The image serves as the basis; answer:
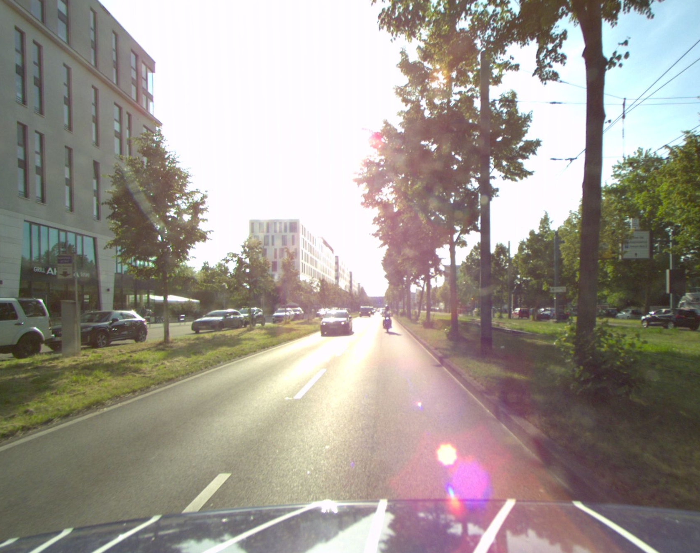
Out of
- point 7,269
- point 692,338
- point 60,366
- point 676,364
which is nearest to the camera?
point 676,364

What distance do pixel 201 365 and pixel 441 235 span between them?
11726 millimetres

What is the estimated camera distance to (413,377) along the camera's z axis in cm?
859

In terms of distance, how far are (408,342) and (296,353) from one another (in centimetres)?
553

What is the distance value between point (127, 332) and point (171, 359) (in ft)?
19.9

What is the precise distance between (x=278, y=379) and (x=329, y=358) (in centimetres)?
352

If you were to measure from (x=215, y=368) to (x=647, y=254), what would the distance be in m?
32.4

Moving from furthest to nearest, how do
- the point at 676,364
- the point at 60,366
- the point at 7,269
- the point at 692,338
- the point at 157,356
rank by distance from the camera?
the point at 7,269, the point at 692,338, the point at 157,356, the point at 60,366, the point at 676,364

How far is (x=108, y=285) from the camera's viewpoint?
32.1 meters

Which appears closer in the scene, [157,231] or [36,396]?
[36,396]

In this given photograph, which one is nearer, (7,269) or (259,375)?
(259,375)

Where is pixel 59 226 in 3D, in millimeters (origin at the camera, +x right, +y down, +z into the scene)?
(-19464, -3223, 28007)

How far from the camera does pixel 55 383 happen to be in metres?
8.65

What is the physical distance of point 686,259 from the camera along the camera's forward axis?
117 feet

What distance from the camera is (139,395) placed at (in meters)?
7.52

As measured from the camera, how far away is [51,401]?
7234 millimetres

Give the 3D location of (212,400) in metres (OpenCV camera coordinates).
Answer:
(-2.55, 2.35, 7.21)

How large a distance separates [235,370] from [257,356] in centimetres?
307

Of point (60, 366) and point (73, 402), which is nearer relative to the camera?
point (73, 402)

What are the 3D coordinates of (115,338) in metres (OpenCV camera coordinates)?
(-9.41, 2.60, 16.17)

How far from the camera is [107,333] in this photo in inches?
615

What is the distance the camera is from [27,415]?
20.9 ft

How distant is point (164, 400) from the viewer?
7387 millimetres
